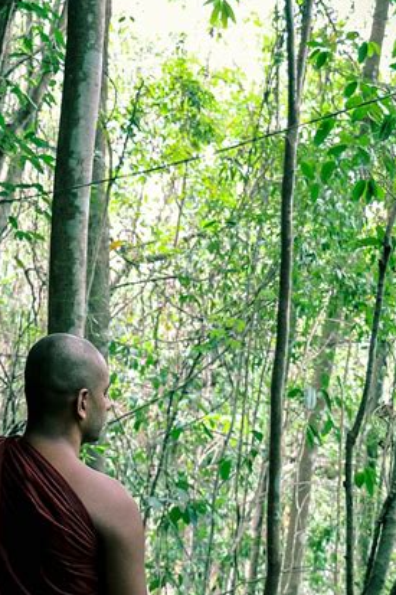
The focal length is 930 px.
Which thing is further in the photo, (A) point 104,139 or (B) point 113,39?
(B) point 113,39

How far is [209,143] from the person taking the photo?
10.2m

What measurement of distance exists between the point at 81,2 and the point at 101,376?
9.56 feet

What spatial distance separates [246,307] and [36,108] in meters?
2.31

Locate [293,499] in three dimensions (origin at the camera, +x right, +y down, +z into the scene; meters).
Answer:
(1.15, 2.43, 11.15)

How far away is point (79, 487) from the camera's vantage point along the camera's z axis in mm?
2772

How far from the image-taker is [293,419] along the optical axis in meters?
10.5

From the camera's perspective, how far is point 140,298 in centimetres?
1057

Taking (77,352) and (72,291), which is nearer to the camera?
(77,352)

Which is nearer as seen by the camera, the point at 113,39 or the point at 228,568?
the point at 228,568

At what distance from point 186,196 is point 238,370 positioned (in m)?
4.27

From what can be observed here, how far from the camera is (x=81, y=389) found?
2.93m

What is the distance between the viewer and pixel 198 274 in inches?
370

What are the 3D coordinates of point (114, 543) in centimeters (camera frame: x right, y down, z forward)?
(-25, 73, 273)

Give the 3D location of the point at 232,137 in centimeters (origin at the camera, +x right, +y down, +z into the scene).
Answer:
(41, -191, 1141)

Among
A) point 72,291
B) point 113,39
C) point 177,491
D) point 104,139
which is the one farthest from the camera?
point 113,39

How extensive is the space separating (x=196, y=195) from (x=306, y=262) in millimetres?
3720

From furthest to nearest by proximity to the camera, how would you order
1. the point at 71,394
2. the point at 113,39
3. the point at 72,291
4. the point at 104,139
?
the point at 113,39 → the point at 104,139 → the point at 72,291 → the point at 71,394

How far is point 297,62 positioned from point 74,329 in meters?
1.92

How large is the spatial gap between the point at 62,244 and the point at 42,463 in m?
2.25

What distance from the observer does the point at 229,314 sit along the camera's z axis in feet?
27.4

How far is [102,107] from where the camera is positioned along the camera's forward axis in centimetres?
832

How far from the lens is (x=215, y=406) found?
9.14m
